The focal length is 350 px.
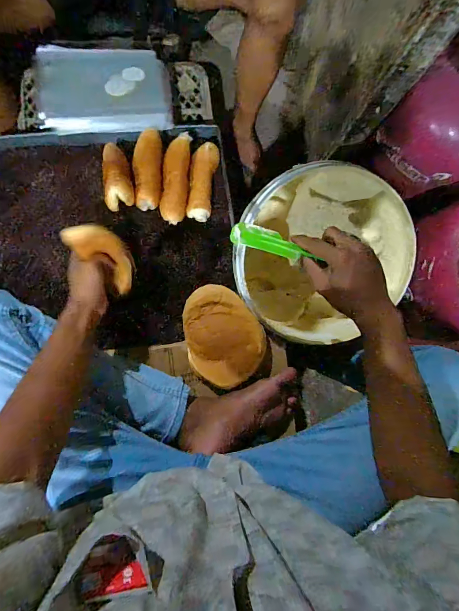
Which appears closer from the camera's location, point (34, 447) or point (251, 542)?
point (251, 542)

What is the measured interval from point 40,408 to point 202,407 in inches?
11.19

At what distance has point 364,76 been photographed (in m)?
0.582

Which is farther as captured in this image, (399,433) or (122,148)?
(122,148)

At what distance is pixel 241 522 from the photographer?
0.356 metres

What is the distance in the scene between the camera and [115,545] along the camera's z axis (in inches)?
11.73

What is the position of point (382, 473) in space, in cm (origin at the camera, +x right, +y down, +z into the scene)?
(19.4, 21.3, 44.4)

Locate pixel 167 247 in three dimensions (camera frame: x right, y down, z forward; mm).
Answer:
(-115, -107, 644)

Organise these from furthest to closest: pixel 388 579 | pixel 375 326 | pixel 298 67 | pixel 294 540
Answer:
pixel 298 67 > pixel 375 326 > pixel 294 540 > pixel 388 579

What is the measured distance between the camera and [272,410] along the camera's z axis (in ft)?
2.044

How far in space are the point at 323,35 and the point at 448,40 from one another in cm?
42.3

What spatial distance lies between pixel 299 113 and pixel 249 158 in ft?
0.590

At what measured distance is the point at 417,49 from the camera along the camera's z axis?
1.543ft

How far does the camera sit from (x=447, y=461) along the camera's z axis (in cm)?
39.9

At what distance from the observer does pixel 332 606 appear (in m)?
0.306

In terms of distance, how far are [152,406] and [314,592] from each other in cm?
34.0

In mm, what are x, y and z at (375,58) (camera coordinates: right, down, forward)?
(227, -384, 545)

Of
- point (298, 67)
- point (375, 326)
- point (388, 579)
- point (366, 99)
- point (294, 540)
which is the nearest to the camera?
point (388, 579)

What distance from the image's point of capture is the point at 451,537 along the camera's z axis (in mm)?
348

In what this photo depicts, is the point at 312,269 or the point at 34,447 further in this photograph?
the point at 312,269

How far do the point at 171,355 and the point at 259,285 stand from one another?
0.241 meters

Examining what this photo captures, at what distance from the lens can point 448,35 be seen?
17.70 inches

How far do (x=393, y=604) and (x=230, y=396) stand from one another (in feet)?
1.211
